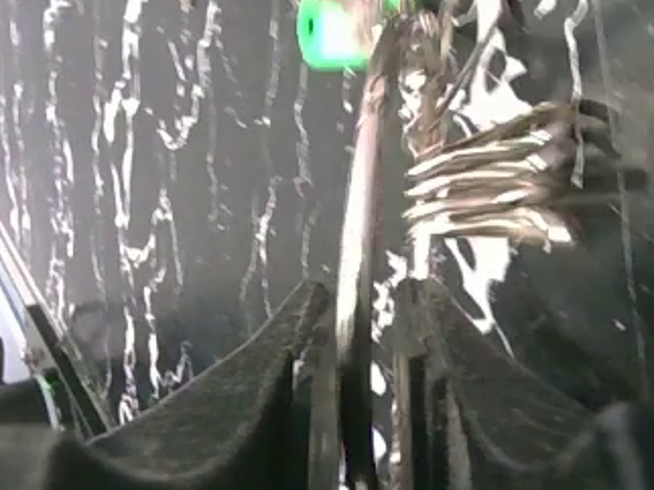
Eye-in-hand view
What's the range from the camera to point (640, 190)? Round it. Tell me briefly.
Depth: 14 cm.
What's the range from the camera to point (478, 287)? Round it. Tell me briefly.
Depth: 18 cm.
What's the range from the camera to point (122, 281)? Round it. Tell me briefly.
Depth: 42 cm.
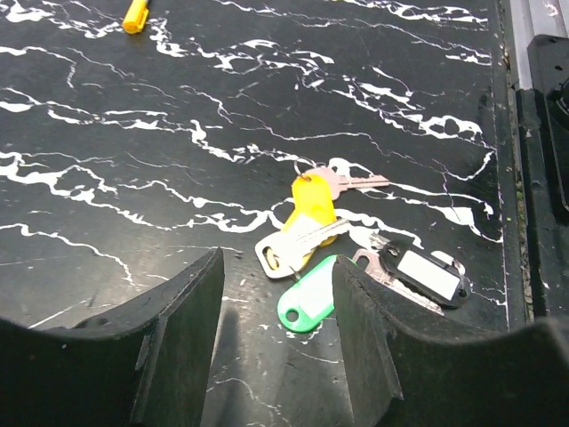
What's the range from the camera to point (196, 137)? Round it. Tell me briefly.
Depth: 24 cm.
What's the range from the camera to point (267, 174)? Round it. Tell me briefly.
Depth: 22 cm.
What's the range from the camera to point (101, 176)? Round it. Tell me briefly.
Depth: 22 cm.
